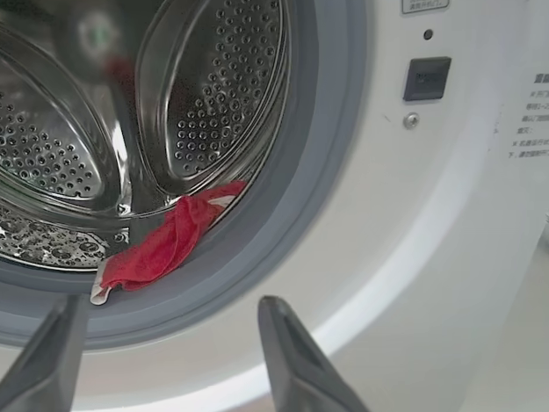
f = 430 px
Compute the depth of the surface at <426, 219> in camera coordinates. Measure in centimetres.
28.8

Between the surface at <205, 374> and the surface at <122, 226>, which is nearer the lens?
surface at <205, 374>

What's the distance to the surface at <429, 272> from the camera position? Measure in centimetres.
31.3

Which one is less deep in the scene, the surface at <375, 59> or the surface at <215, 27>?
surface at <375, 59>

From the camera, how far is the surface at <31, 136>? Measure in centimetres.
55.1

